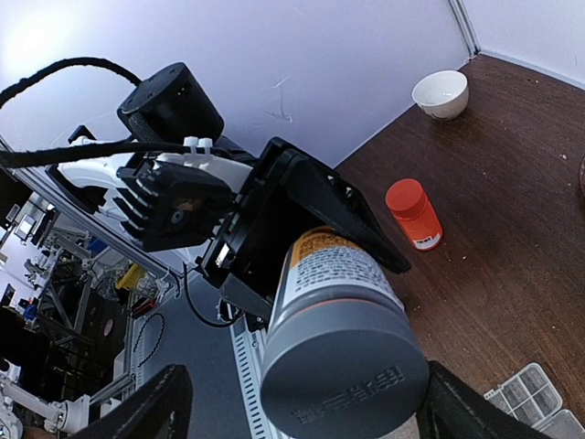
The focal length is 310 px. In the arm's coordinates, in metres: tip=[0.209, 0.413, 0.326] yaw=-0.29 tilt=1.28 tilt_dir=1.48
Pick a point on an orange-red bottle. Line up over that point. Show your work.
Orange-red bottle: pixel (407, 200)
Where the gripper would land: (301, 383)
Offset right in the image ≈ 0.034 m
Offset up in the image ≈ 0.252 m
Image right, in the arm's axes = (cos(yaw), sin(yaw)) = (cos(-0.29), sin(-0.29)) = (0.958, -0.286)
Image up, in the arm's axes = (-sin(yaw), cos(yaw)) = (0.286, 0.958)
Move = offset right × image right + offset up × image up = 0.034 × (0.958, -0.286) + 0.252 × (0.286, 0.958) = (0.105, 0.232) m
Goal = tip + move = (0.209, 0.413) + (0.105, 0.232) = (0.314, 0.645) m
Distance to move = √(0.105² + 0.232²) = 0.255 m
Lined up already (within 0.02 m)? 0.255 ≥ 0.02, so no
